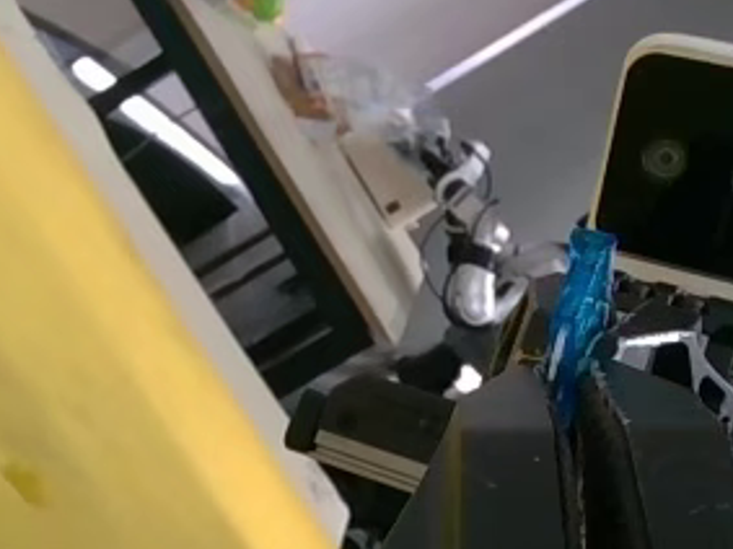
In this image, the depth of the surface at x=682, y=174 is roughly 20.8 cm.
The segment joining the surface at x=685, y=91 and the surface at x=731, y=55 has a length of 1.1 cm.
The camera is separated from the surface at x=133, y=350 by 53.0 cm.
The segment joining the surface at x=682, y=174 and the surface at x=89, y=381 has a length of 31.3 cm.
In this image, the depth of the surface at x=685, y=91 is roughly 20.4 cm.
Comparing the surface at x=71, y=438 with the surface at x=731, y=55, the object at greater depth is the surface at x=71, y=438.
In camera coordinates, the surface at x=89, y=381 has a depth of 45.1 cm.
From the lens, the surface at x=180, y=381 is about 56.7 cm away.
